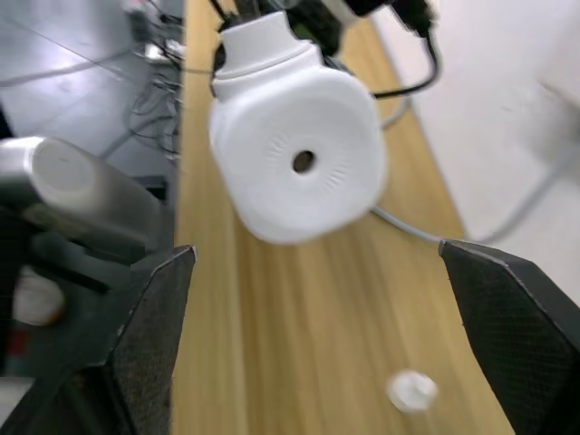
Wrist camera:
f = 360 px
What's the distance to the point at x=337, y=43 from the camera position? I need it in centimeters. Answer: 22.1
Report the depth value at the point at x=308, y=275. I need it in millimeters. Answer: 324
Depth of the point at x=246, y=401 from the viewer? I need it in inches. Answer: 10.4
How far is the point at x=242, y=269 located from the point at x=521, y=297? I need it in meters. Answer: 0.269
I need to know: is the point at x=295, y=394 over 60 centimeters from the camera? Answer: no
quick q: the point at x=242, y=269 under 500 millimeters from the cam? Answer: yes
